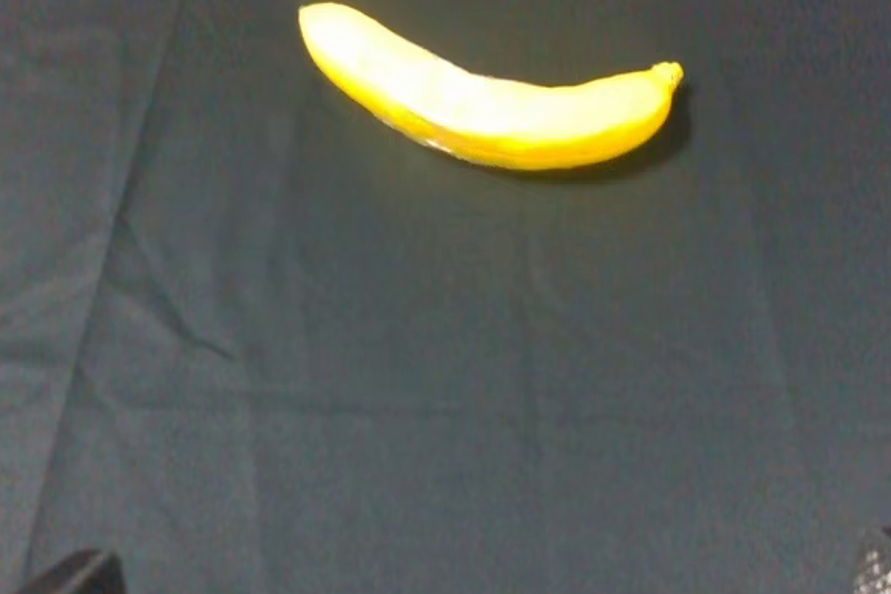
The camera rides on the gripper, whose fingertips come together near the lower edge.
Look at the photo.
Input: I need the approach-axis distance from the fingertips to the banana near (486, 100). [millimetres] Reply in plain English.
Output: For the fingertips to be even with the banana near (486, 100), the arm must advance 336 millimetres.
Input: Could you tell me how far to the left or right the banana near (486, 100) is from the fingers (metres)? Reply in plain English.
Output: To line the gripper up with the banana near (486, 100), it needs to move 0.016 metres to the right.
